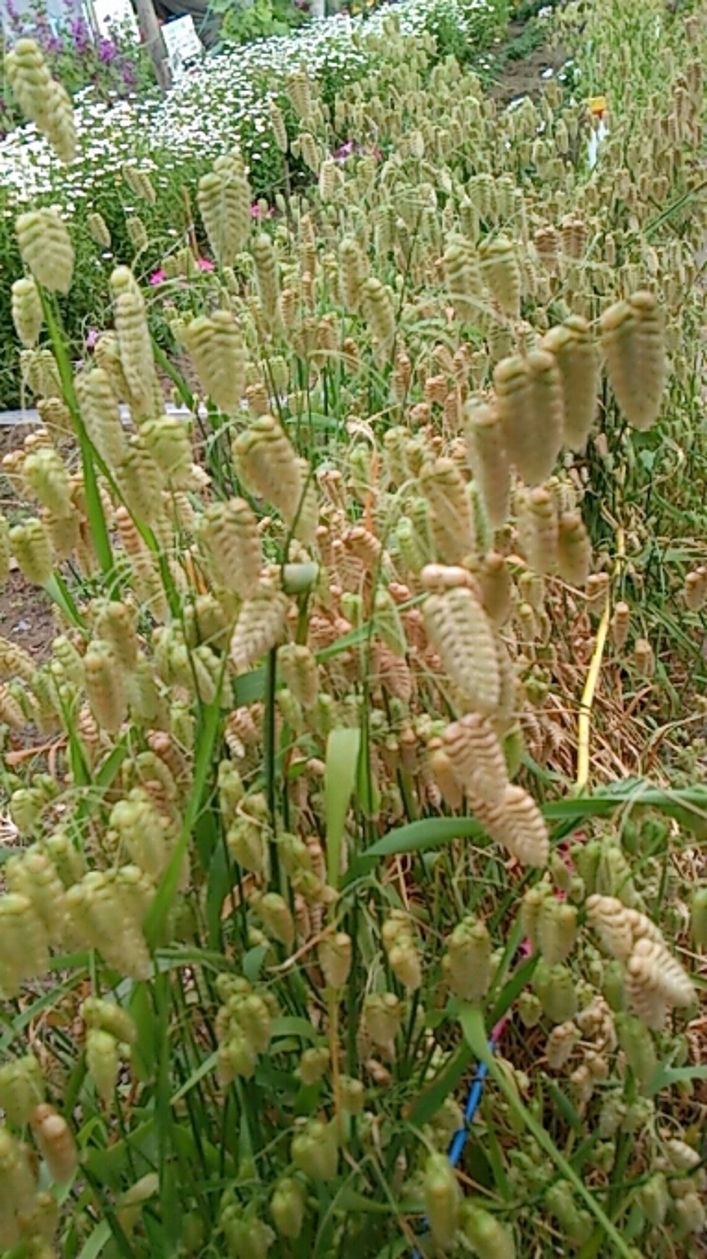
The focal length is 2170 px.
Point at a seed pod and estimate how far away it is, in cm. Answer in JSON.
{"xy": [635, 356], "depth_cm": 35.9}
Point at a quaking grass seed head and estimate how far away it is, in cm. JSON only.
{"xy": [47, 249], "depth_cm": 41.5}
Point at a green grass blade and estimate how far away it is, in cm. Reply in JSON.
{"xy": [339, 793], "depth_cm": 40.3}
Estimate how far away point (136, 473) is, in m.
0.41
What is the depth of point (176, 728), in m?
0.45
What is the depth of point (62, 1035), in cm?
51.5
